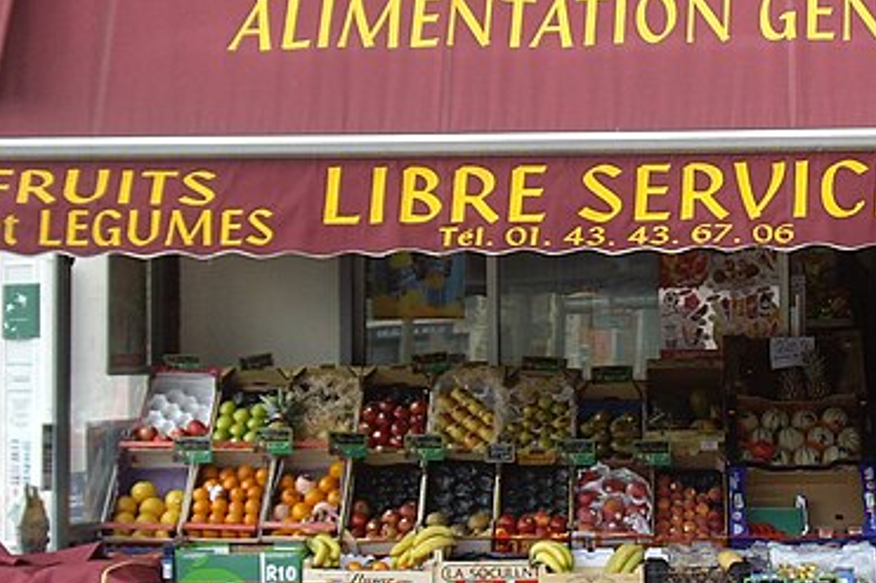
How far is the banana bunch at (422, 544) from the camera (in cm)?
950.0
